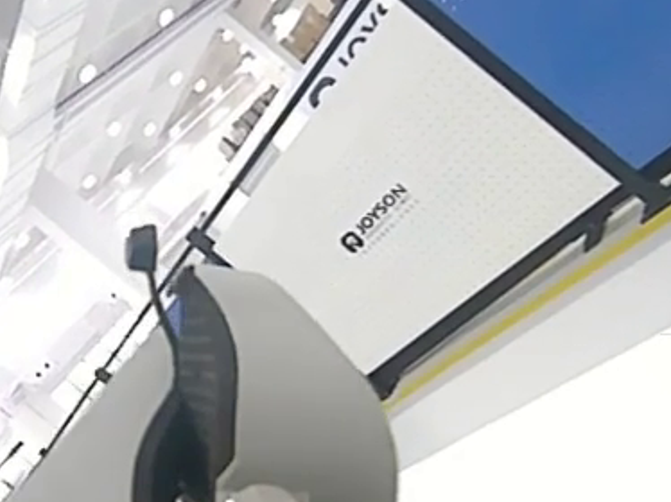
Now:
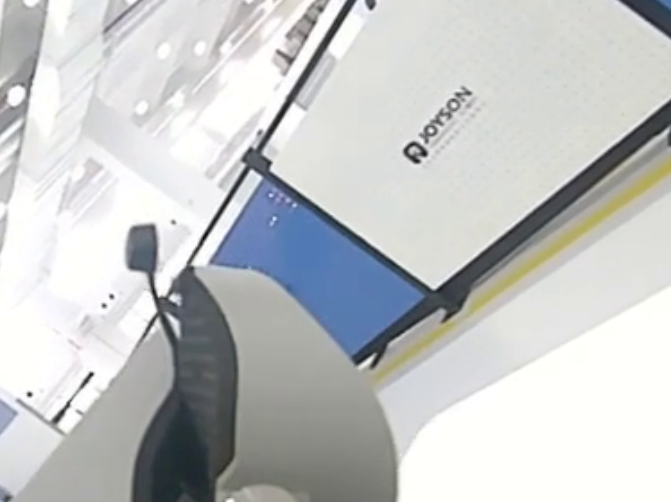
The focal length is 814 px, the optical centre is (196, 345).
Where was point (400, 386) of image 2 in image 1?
hidden
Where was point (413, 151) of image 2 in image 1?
[350, 240]
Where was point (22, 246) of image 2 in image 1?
out of view
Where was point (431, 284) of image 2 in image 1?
[362, 371]
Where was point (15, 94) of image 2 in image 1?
out of view
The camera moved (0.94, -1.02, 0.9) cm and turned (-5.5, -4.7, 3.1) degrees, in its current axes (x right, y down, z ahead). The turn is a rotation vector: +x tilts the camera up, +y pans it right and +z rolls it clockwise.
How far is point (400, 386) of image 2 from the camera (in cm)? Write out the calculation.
Same point in image 1: hidden, so can't triangulate
Depth by eye ≈ 358.1 cm
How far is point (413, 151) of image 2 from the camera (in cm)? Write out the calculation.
Same point in image 1: (350, 240)
Lens distortion: small
Without the rotation = (350, 240) rotated by (5.5, 4.7, -3.1) degrees = (416, 146)
Shift in y = 146 - 151 = -5 px, too small to triangulate
Depth by eye ≈ 300.6 cm
